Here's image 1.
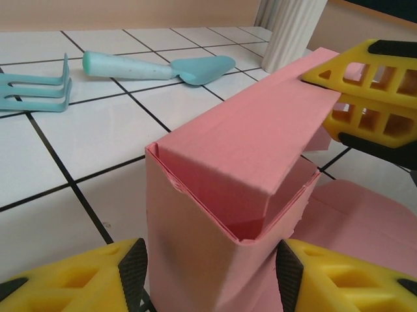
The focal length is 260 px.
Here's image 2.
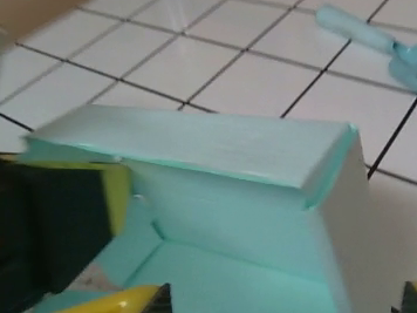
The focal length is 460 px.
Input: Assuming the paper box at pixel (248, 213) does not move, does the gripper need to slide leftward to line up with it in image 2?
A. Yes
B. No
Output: A
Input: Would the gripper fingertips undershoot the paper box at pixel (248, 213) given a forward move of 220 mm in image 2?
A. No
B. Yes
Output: A
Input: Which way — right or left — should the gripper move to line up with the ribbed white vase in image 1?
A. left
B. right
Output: B
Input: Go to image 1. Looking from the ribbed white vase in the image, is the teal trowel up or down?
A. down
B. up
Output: A
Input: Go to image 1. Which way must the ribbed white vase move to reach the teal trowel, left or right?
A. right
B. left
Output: B
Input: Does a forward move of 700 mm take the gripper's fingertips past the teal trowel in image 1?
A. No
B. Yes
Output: B
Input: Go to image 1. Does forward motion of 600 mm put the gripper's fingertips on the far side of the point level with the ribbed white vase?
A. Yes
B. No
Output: A
